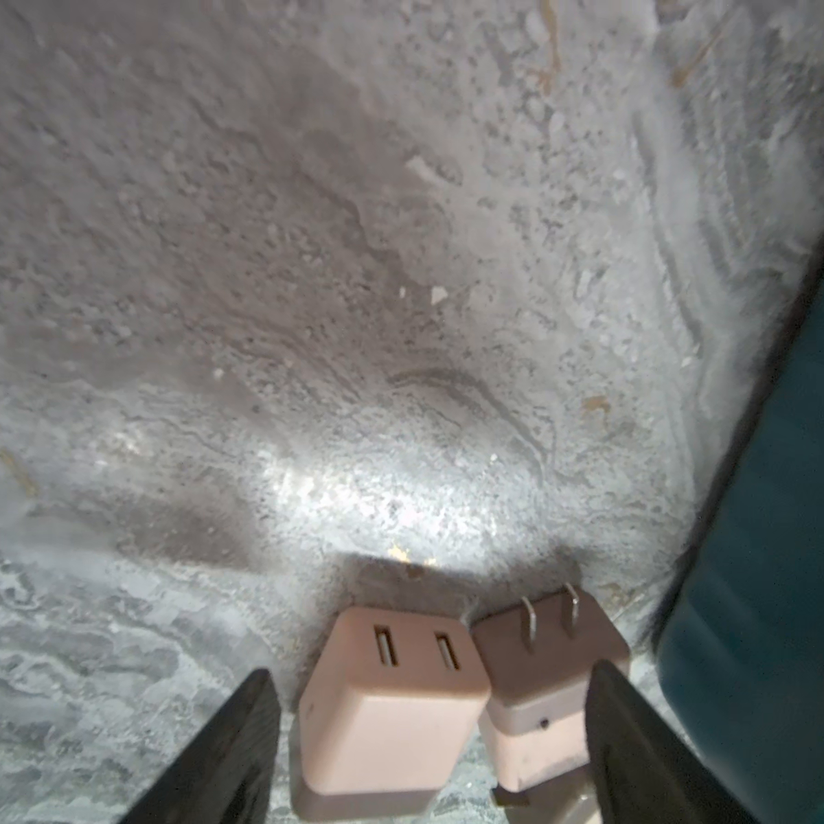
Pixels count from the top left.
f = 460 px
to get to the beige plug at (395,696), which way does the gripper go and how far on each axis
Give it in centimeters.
0.9 centimetres to the left, 1.2 centimetres down and 0.5 centimetres forward
